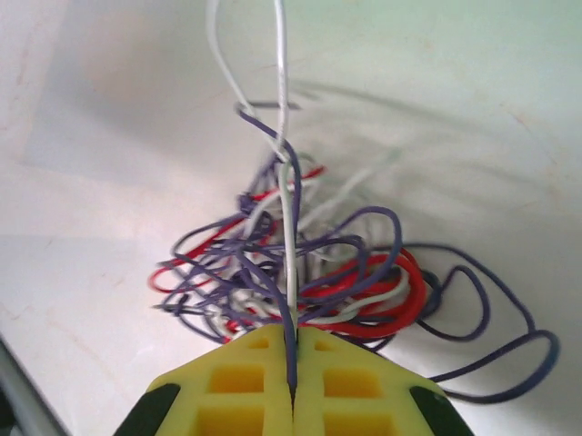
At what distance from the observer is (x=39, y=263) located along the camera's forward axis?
0.265m

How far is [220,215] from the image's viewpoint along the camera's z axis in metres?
0.179

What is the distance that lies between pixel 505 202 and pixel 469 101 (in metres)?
0.038

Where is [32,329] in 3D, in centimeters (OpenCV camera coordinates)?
(-19.1, 8.3, 26.2)

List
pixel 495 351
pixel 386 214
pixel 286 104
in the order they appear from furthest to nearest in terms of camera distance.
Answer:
pixel 286 104, pixel 386 214, pixel 495 351

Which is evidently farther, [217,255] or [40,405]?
[40,405]

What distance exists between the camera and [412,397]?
0.198ft

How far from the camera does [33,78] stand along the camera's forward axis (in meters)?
0.295

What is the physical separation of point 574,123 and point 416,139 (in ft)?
0.155

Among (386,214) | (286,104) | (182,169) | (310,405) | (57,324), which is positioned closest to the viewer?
(310,405)

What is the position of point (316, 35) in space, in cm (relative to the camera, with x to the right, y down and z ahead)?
(1.2, -8.2, 15.9)

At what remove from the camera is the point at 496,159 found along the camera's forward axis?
11.9 centimetres

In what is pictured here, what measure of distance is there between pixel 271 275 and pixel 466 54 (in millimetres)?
109

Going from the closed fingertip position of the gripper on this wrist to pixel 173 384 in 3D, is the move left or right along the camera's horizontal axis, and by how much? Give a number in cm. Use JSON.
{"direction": "left", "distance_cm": 2.2}

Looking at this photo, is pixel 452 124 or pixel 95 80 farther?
pixel 95 80

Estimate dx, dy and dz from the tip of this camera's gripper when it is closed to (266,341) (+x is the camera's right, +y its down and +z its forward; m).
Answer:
(-0.006, -0.005, -0.012)

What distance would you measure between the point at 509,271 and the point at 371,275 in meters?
0.044

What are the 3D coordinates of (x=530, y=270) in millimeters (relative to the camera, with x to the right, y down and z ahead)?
(76, 16, 112)

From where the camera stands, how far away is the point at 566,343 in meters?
0.106

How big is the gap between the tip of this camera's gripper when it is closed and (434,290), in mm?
59

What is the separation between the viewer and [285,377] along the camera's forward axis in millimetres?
67

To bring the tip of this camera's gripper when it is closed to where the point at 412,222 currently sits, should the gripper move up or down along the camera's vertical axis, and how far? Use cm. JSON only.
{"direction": "up", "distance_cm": 3.2}

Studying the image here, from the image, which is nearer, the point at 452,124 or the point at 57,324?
the point at 452,124

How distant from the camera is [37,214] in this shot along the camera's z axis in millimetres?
272

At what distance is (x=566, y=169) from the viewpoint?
10.9cm

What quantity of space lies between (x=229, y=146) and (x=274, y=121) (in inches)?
1.09

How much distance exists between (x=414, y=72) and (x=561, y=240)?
0.252 feet
